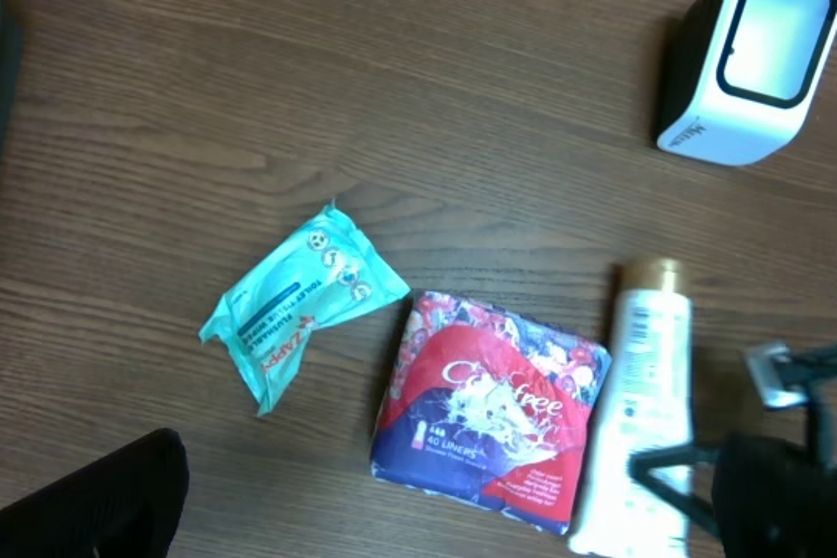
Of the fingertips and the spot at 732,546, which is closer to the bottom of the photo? The spot at 732,546
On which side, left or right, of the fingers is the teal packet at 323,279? Left
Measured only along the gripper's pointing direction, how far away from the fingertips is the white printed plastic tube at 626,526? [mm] 155 millimeters
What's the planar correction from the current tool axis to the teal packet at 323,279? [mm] Left: 76 millimeters, down: 72 millimeters
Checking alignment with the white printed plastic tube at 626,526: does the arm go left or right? Right
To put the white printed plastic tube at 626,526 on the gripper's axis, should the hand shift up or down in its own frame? Down
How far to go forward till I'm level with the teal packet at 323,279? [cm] 22.6 centimeters
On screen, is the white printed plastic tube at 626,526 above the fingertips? No
